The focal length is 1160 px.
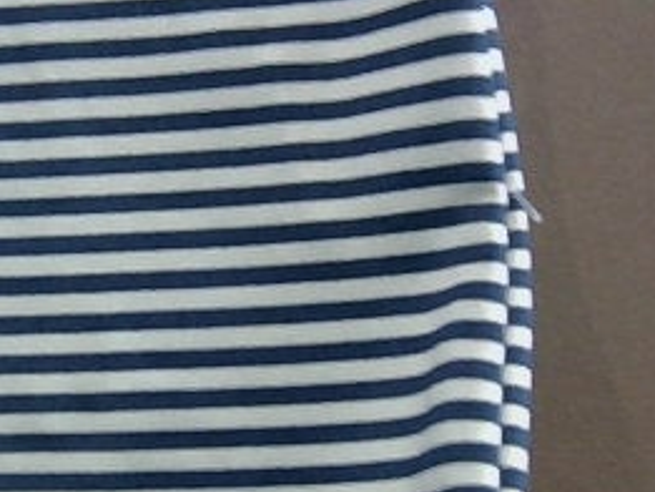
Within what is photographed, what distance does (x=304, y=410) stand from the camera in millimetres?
183

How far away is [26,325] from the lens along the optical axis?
187 mm

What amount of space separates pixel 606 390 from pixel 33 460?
92 millimetres

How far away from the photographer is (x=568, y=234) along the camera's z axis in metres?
0.19

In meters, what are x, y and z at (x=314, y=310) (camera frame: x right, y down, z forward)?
(-0.002, 0.010, 0.187)

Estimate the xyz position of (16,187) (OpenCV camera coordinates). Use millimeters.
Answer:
(-52, -10, 192)

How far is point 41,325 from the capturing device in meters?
0.19

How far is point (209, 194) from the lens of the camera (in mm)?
191

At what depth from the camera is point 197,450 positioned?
0.18 metres

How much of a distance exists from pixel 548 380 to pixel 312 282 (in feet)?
0.13

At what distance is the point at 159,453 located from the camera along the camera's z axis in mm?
183

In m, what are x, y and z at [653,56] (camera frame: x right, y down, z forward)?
(0.051, -0.030, 0.192)

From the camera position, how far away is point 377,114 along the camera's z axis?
191 millimetres

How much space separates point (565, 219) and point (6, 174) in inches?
3.60

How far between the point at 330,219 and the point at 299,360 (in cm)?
2.3

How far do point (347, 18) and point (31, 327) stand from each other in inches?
2.85

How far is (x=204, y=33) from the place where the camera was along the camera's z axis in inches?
7.71
